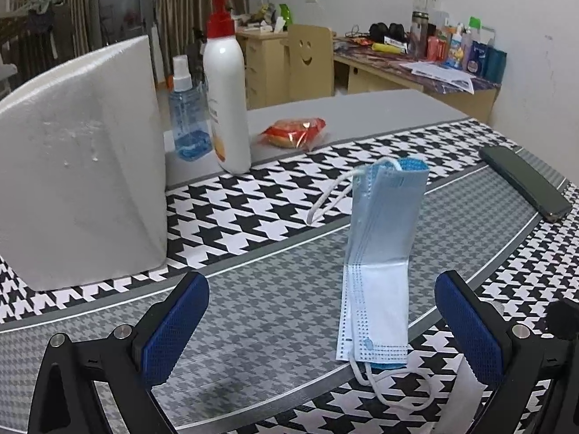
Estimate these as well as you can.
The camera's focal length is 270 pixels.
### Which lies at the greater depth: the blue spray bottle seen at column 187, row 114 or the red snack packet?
red snack packet

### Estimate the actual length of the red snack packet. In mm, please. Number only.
75

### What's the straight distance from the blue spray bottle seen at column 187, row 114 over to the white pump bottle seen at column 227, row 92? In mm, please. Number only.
85

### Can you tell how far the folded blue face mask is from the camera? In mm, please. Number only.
195

